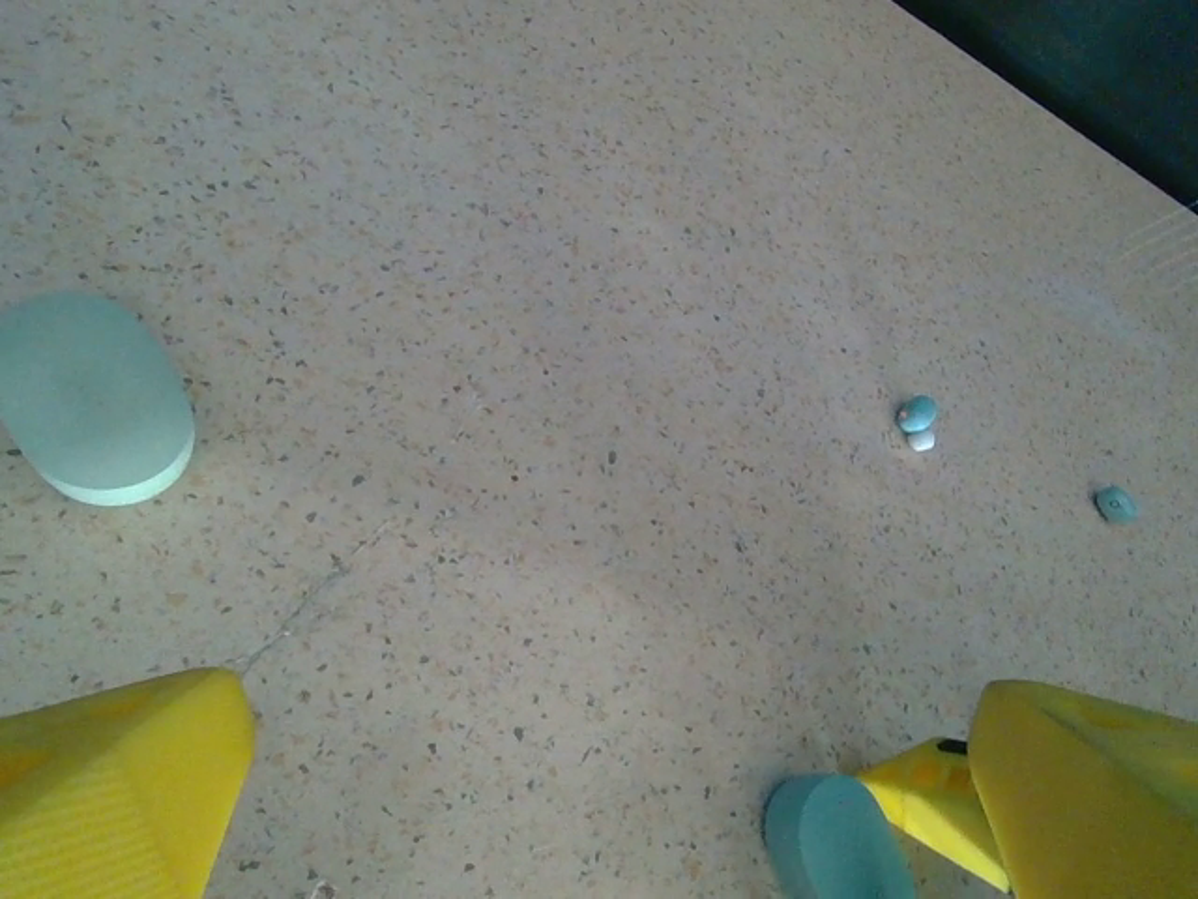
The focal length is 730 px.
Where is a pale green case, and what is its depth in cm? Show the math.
Position in the image: (94, 397)
Edges: (98, 296), (98, 504)
Apparent size = 504 - 296 = 208 px
Real size ≈ 5.7 cm
Distance = focal length * real size / apparent size = 730 * 5.7 / 208 = 20.0 cm
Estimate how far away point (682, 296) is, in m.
0.33
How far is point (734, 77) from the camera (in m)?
0.39
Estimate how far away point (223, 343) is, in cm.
23.4
